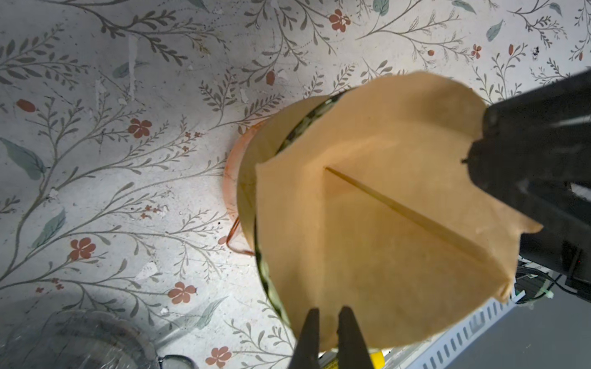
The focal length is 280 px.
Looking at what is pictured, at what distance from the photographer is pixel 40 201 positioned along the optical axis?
0.685ft

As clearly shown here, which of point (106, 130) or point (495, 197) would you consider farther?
point (106, 130)

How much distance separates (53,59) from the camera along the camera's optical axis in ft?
0.647

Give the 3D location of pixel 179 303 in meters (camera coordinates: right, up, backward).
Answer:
(-0.090, -0.087, -0.242)

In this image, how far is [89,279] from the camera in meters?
0.224

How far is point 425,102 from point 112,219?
223 mm

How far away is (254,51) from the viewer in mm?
225

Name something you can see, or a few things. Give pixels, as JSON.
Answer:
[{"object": "coffee filter", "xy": [383, 217]}, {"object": "dripper", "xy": [306, 126]}]

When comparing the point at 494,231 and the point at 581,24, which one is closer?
the point at 494,231

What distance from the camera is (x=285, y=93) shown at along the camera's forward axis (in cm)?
23.7

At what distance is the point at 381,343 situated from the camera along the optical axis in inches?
4.02

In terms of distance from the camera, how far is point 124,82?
208 millimetres

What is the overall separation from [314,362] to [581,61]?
0.492m

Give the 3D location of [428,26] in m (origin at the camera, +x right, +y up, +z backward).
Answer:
(0.135, 0.150, -0.260)

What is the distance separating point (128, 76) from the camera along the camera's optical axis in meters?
0.208

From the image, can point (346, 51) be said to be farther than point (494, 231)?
Yes

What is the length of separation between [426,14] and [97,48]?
11.02 inches

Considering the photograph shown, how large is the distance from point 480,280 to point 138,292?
0.232 m
